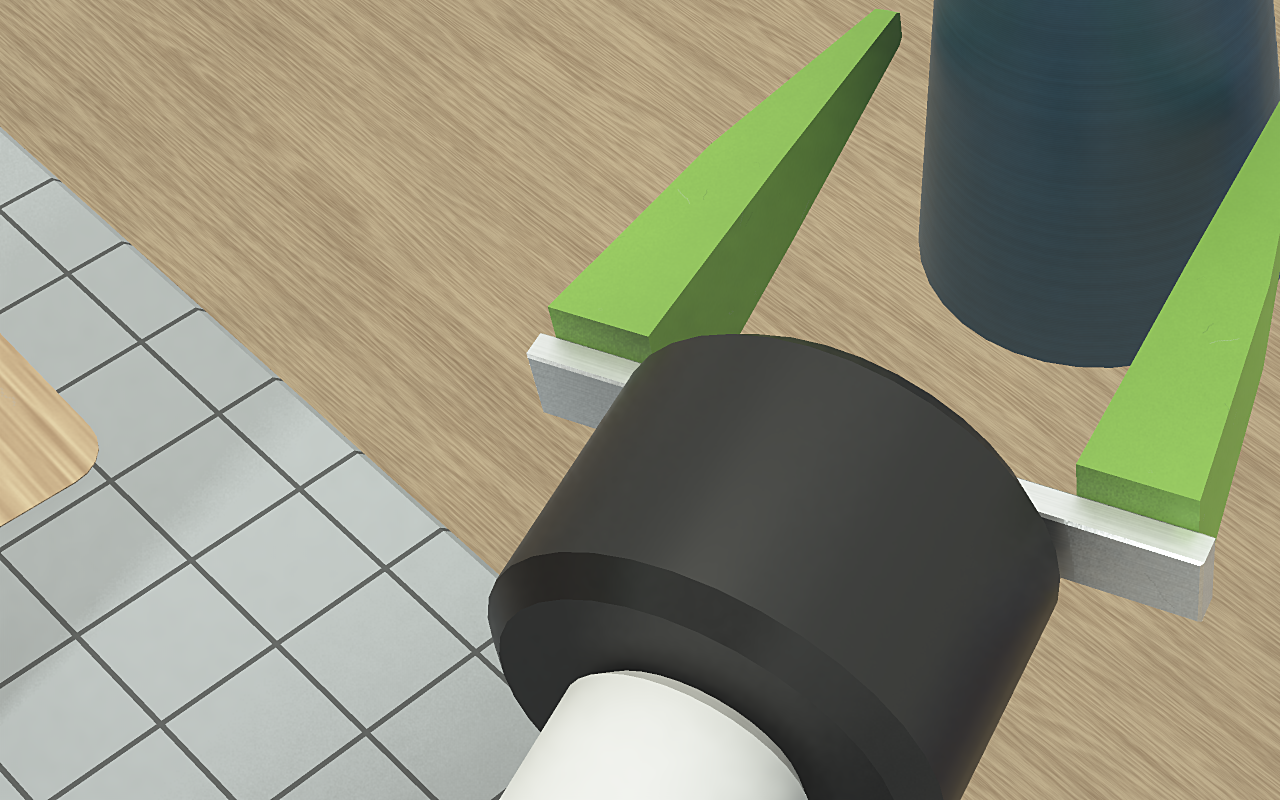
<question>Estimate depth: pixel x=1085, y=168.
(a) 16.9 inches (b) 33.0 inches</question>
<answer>a</answer>
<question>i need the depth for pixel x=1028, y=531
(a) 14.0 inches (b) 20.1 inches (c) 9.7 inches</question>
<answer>a</answer>
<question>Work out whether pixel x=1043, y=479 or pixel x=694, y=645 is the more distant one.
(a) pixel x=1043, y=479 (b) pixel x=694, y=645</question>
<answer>a</answer>
